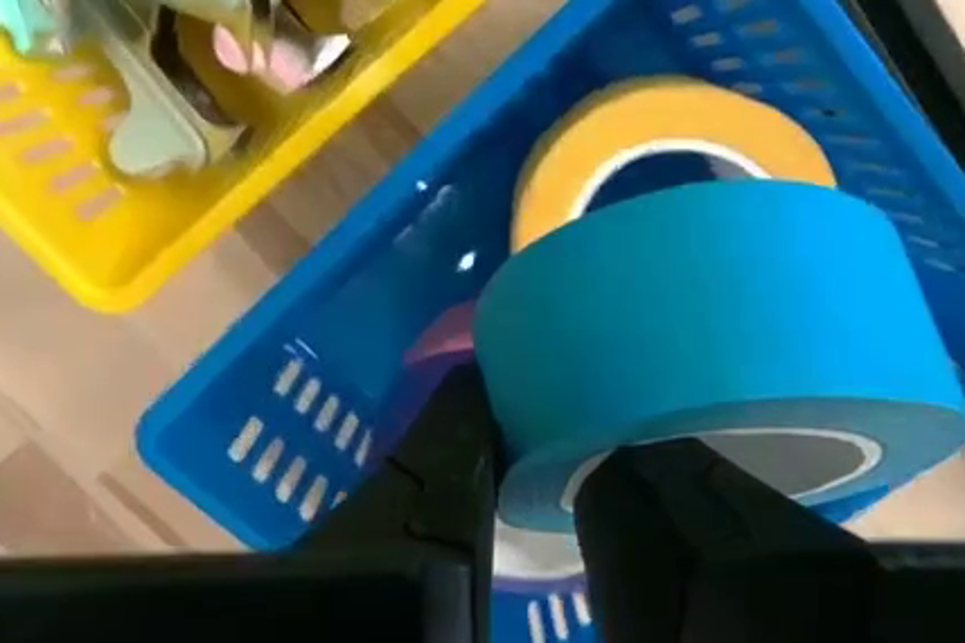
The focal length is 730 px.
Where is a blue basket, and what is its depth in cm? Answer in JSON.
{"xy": [907, 199], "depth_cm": 12.9}
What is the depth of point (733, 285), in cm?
7.5
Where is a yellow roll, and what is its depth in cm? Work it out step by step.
Location: (670, 145)
Edge pixels: (522, 176), (789, 120)
Apparent span = sqrt((789 - 522)^2 + (176 - 120)^2) = 273 px
Physical span ≈ 4.6 cm
Depth = focal length * physical span / apparent span = 730 * 4.6 / 273 = 12.3 cm
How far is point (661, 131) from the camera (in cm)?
12.1
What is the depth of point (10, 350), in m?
0.20
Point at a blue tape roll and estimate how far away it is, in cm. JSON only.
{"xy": [715, 321], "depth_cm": 7.4}
